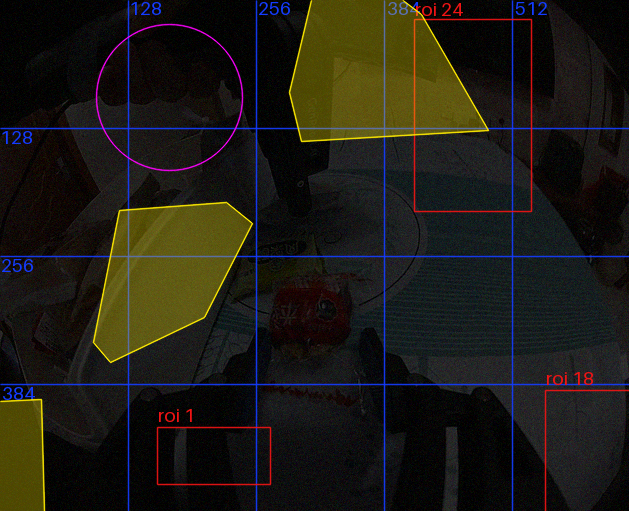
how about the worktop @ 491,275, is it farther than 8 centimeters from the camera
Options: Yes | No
Yes
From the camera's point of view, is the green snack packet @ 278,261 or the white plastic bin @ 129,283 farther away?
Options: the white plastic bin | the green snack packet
the green snack packet
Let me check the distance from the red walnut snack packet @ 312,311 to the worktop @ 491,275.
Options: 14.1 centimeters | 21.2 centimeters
14.1 centimeters
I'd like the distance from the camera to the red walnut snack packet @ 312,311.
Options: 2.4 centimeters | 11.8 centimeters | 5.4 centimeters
11.8 centimeters
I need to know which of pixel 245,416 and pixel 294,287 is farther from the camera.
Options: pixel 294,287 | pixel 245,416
pixel 294,287
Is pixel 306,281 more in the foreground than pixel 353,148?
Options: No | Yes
Yes
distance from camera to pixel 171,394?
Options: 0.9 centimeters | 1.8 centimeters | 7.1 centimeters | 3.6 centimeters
7.1 centimeters
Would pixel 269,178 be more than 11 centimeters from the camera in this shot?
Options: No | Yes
Yes
